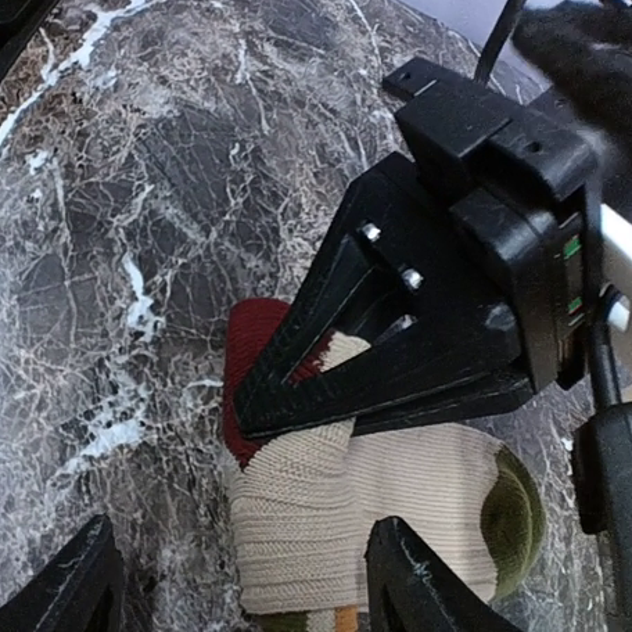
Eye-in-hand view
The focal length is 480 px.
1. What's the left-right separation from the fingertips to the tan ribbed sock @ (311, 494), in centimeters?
It's 1.6 cm right.
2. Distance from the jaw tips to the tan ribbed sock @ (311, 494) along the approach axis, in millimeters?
Approx. 21 mm.
